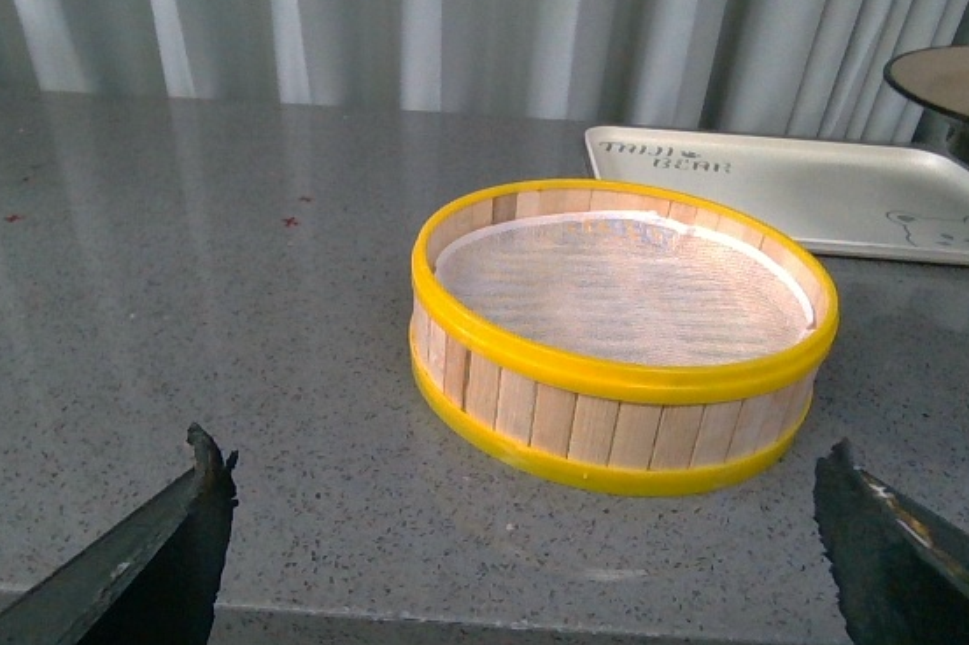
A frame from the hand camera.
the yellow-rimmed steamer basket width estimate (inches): 7.4
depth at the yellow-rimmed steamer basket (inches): 11.8
